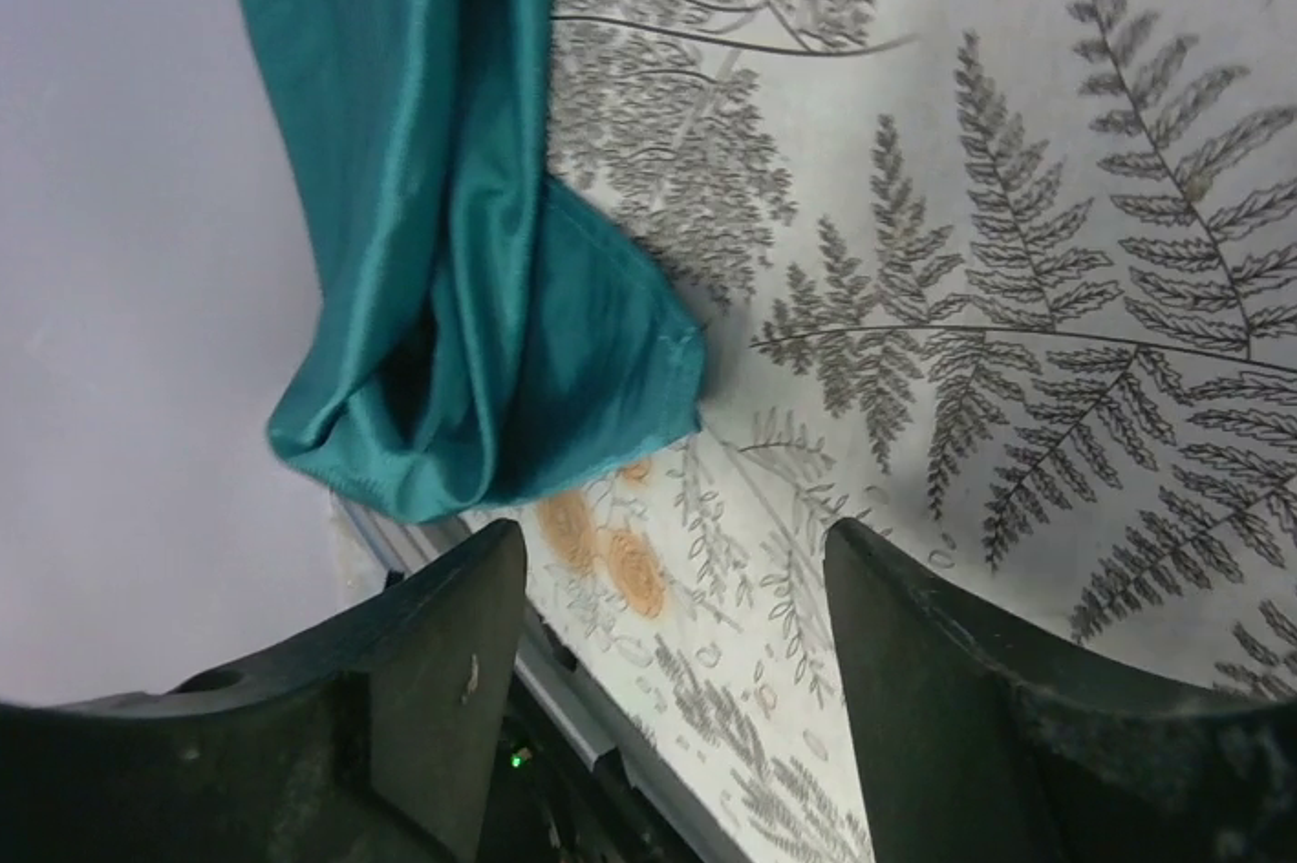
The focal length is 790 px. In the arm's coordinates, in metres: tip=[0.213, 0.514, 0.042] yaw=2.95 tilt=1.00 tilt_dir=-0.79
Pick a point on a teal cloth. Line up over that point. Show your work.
Teal cloth: at (502, 372)
Spot straight below the gripper: (799, 490)
Error right in the image ≈ -0.114 m
Error up in the image ≈ 0.002 m
Image right, in the arm's axes = (cos(yaw), sin(yaw)) = (cos(2.95), sin(2.95)) = (-0.982, 0.190)
Image up, in the arm's axes = (-sin(yaw), cos(yaw)) = (-0.190, -0.982)
Move = error right · image right + error up · image up = -0.114 · (-0.982, 0.190) + 0.002 · (-0.190, -0.982) = (0.112, -0.024) m
Goal = tip + move = (0.213, 0.514) + (0.112, -0.024) = (0.325, 0.490) m
Length of the move = √(0.112² + (-0.024)²) = 0.115 m
Lined up before the move (within 0.02 m)? 0.115 ≥ 0.02, so no
